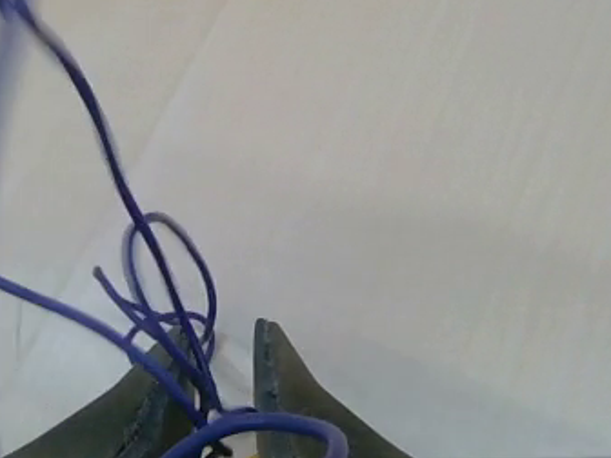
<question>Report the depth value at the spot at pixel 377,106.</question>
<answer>0.217 m</answer>
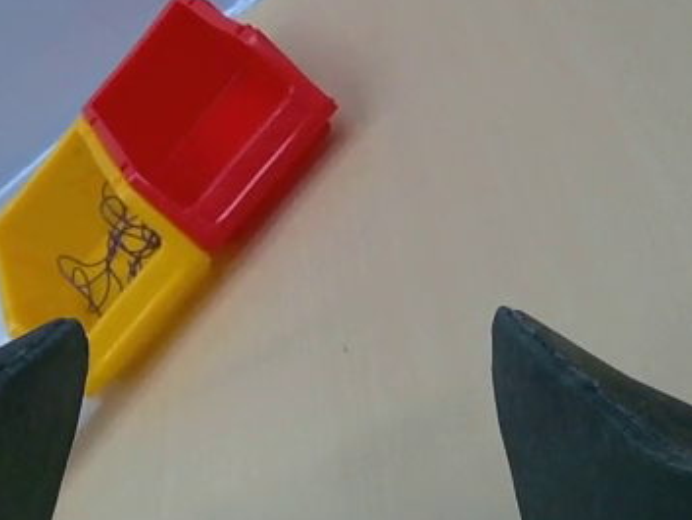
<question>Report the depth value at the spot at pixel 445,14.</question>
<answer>0.481 m</answer>
